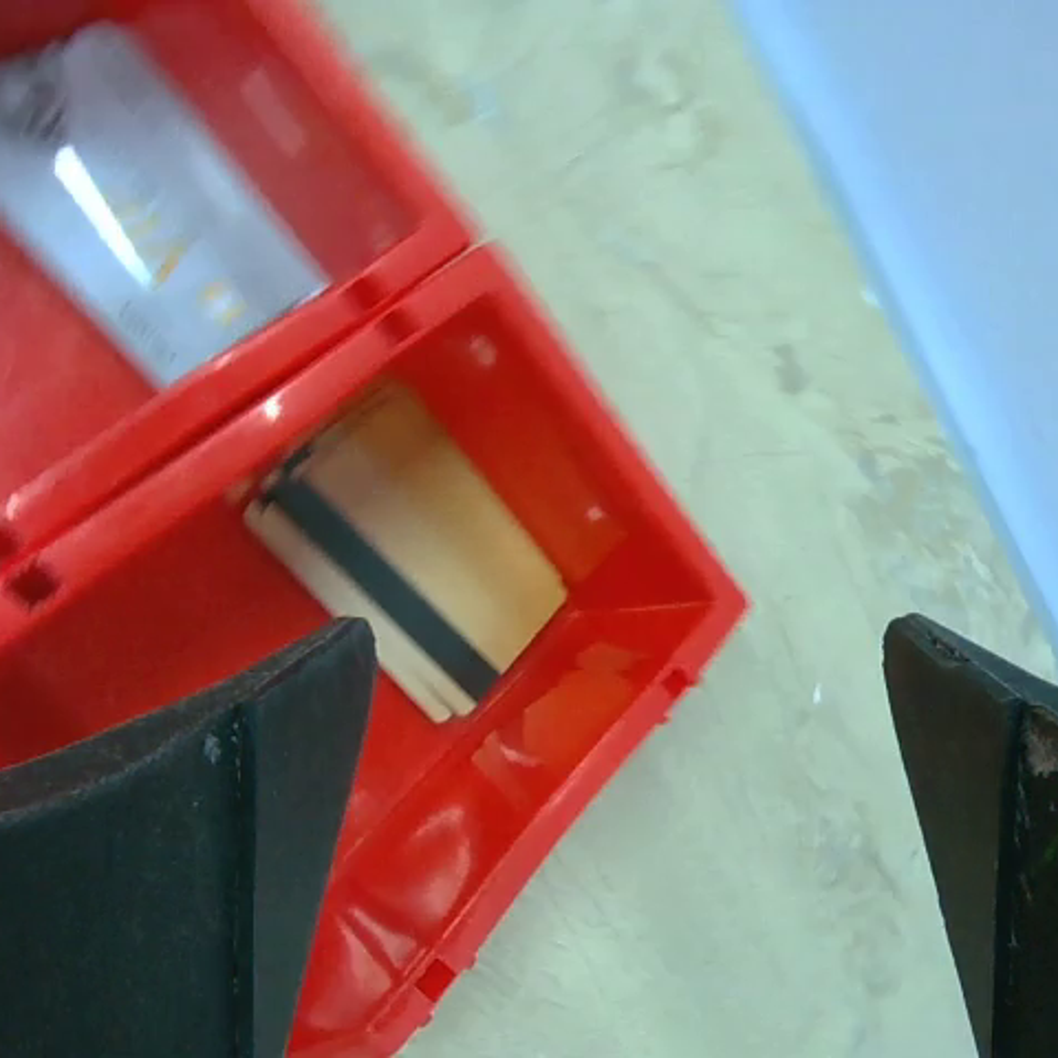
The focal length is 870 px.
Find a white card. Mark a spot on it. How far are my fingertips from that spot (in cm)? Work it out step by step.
Where the fingertips would meet: pixel (627, 632), depth: about 15.0 cm
White card: pixel (73, 142), depth: about 23.0 cm
Forward = object depth - fingertip depth = 23.0 - 15.0 = 8.0 cm
Right of the fingertips: about -14.9 cm
Down from the fingertips: about -12.3 cm
Total distance = sqrt(forward^2 + right^2 + down^2) = sqrt(8.0^2 + (-14.9)^2 + (-12.3)^2) = 20.9 cm
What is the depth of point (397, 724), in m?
0.26
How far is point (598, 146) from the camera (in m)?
0.33
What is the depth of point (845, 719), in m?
0.36
